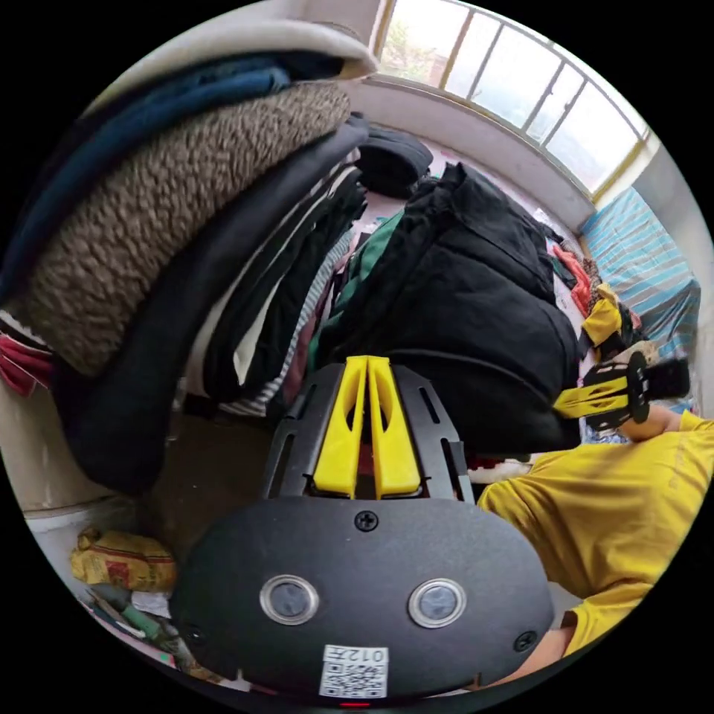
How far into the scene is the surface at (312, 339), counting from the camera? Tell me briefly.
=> 28.9 cm, roughly.
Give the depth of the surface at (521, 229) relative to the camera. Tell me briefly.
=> The surface at (521, 229) sits about 22.1 cm away.
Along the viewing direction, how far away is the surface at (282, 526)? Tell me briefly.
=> About 4.4 cm.
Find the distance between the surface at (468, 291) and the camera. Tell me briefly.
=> Approximately 20.5 cm.
